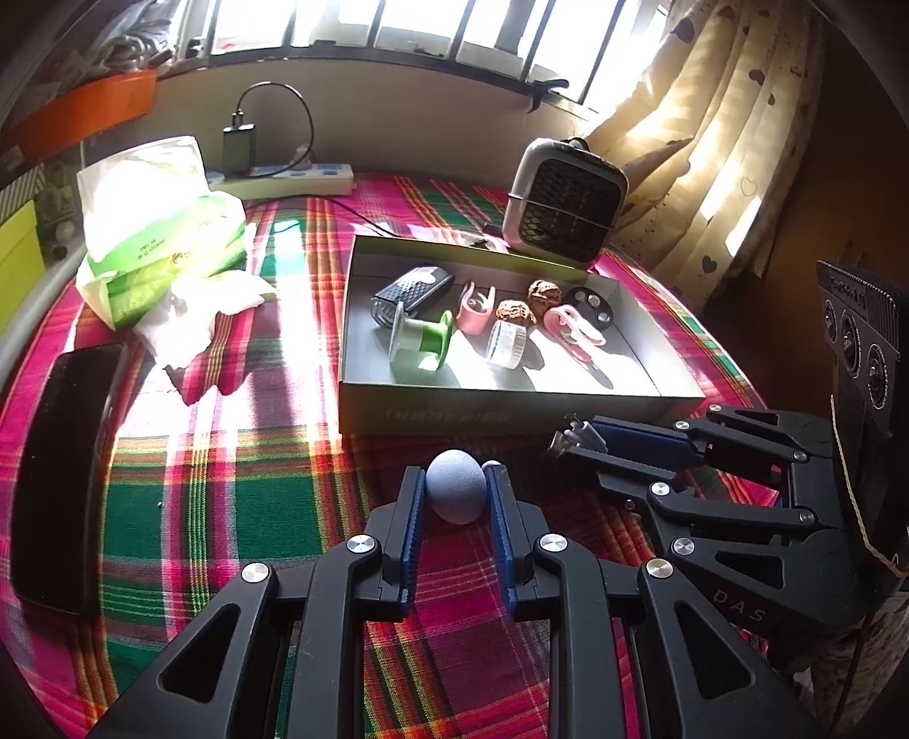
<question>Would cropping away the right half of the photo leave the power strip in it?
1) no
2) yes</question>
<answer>2)</answer>
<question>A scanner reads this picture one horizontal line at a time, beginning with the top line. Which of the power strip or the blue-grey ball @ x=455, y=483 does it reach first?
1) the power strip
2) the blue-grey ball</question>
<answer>1)</answer>
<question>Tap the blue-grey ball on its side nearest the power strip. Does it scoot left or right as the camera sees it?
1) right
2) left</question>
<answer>1)</answer>
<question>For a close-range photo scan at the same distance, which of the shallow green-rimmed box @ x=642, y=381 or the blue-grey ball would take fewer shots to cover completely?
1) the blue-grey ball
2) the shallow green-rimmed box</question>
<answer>1)</answer>
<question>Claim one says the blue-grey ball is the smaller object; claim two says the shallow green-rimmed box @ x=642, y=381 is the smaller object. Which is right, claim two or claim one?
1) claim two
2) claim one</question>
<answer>2)</answer>
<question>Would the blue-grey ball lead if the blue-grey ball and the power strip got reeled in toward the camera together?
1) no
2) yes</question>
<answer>2)</answer>
